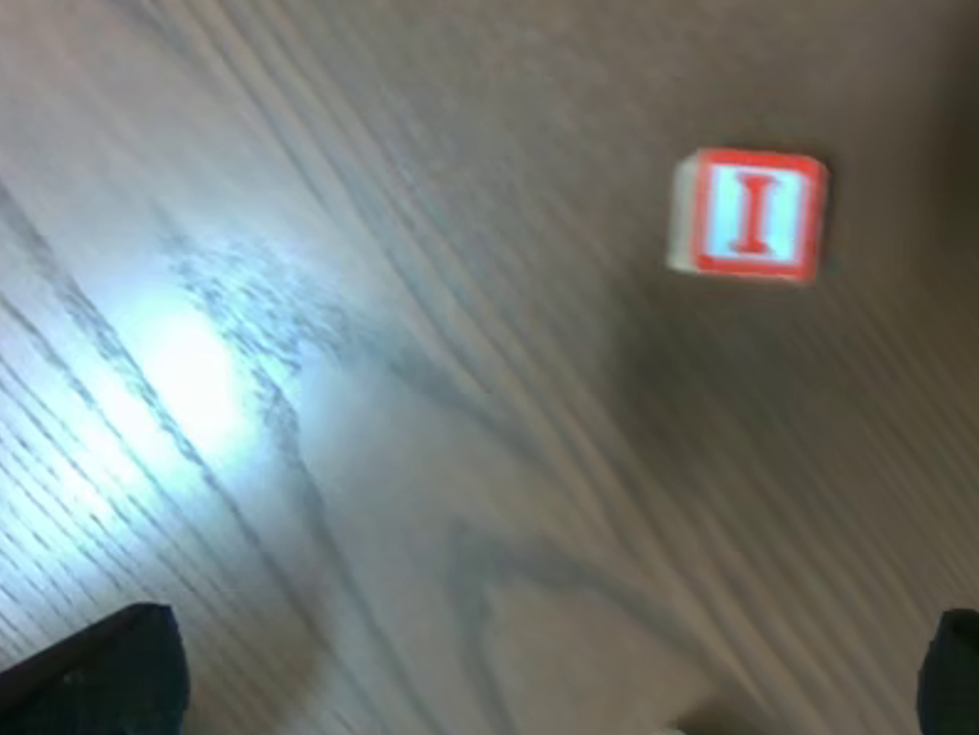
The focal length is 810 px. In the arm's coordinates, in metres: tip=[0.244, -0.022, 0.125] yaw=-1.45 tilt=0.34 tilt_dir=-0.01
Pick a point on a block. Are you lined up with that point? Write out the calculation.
Block: at (745, 194)
Where the gripper would land: (520, 424)
Offset right in the image ≈ 0.053 m
Offset up in the image ≈ 0.062 m
Image right, in the arm's axes = (cos(yaw), sin(yaw)) = (cos(-1.45), sin(-1.45)) = (0.121, -0.993)
Image up, in the arm's axes = (-sin(yaw), cos(yaw)) = (0.993, 0.121)
Move = offset right × image right + offset up × image up = 0.053 × (0.121, -0.993) + 0.062 × (0.993, 0.121) = (0.068, -0.045) m
Target = tip + move = (0.244, -0.022) + (0.068, -0.045) = (0.312, -0.067) m
Length of the move = √(0.068² + (-0.045)²) = 0.082 m
Lined up (within 0.02 m)? 0.082 ≥ 0.02, so no
